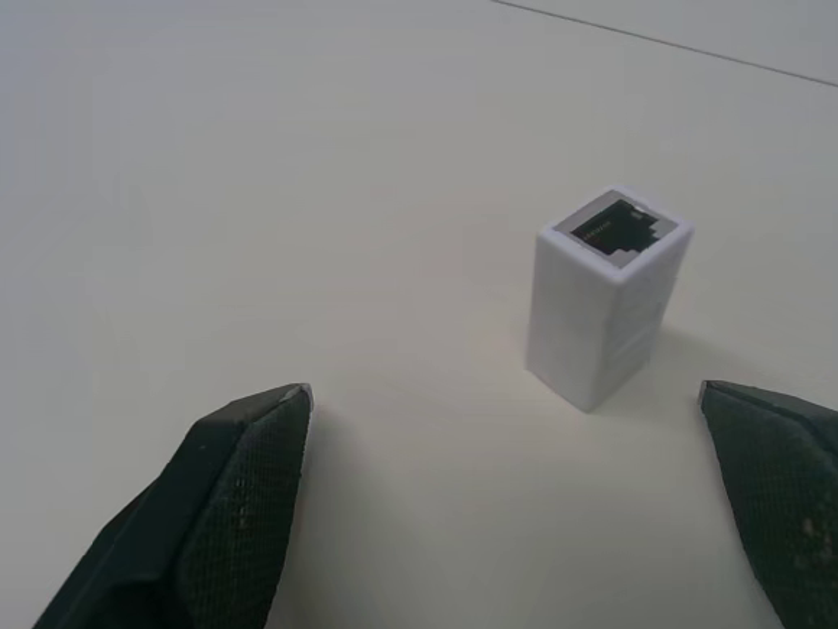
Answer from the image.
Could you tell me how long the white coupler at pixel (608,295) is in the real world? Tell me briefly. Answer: About 0.038 m, I think.
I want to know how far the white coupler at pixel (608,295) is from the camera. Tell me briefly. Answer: It's roughly 0.087 m from the lens.
